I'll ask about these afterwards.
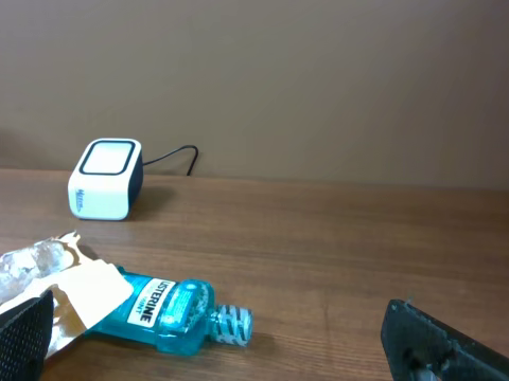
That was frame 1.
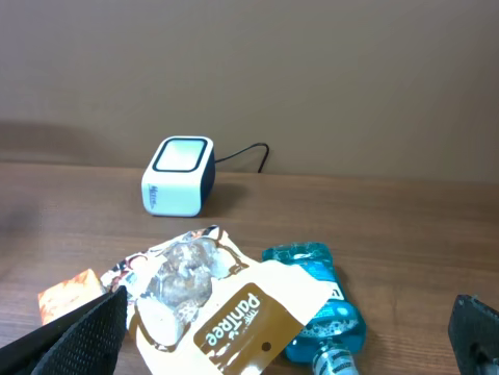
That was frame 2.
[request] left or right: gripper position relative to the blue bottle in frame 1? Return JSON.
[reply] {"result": "right"}
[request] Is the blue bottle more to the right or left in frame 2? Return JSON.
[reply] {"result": "right"}
